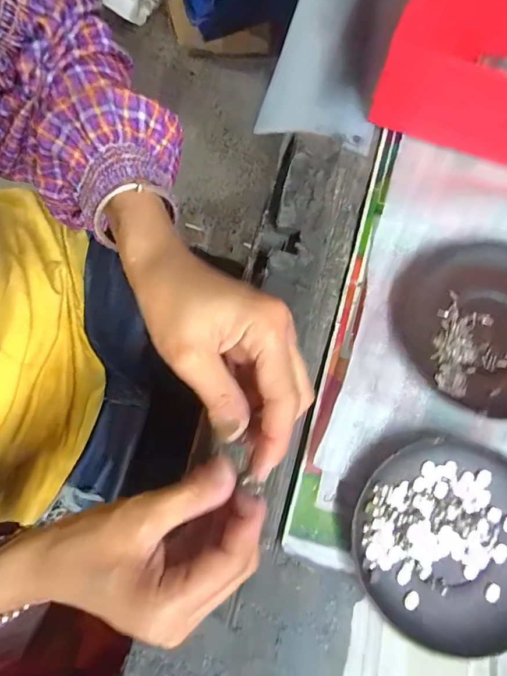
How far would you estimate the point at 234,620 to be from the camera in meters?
0.249

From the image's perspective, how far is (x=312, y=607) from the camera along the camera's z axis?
0.250 m

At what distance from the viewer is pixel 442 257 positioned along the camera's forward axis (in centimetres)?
28.6

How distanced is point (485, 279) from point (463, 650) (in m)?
0.227

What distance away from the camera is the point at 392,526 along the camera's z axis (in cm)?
24.6

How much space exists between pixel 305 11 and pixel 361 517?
42.1 centimetres

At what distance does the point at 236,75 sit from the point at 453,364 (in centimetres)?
106.6

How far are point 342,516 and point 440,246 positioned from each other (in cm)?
19.8

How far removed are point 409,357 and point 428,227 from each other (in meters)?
0.099

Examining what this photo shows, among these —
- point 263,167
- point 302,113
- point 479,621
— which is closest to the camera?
point 479,621

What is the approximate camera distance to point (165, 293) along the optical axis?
0.679 ft

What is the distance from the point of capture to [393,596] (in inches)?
9.32

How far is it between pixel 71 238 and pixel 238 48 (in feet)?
3.046

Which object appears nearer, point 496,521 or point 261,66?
point 496,521

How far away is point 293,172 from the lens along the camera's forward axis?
0.294 m

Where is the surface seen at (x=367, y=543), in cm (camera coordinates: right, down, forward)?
(6.9, 12.4, 24.3)

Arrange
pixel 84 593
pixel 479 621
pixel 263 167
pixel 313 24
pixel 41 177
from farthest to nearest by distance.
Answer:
pixel 263 167, pixel 313 24, pixel 41 177, pixel 479 621, pixel 84 593

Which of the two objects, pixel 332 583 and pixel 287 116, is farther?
pixel 287 116

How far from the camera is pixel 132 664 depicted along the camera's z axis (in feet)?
0.807

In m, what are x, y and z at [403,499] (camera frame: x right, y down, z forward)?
(0.093, 0.100, 0.248)

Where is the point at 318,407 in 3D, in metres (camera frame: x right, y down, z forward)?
(0.044, 0.046, 0.269)

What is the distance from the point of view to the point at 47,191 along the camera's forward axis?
10.64 inches

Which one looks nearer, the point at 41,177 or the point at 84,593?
the point at 84,593
